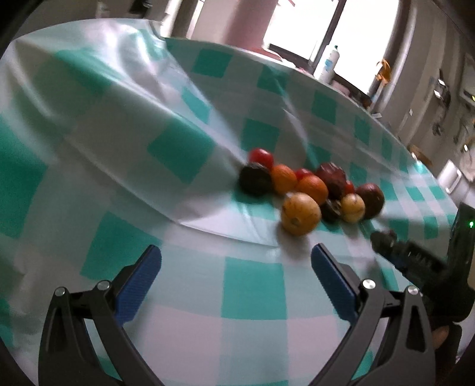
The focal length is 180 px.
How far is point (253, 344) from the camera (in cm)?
10.3
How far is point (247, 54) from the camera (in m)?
0.249
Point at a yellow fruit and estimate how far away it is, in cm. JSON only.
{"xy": [300, 215], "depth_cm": 17.8}
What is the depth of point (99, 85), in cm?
8.2
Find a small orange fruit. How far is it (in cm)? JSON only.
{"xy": [310, 185], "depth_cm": 22.5}
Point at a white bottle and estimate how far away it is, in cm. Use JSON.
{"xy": [325, 77], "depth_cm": 74.0}
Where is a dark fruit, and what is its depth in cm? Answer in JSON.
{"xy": [371, 194], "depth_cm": 24.4}
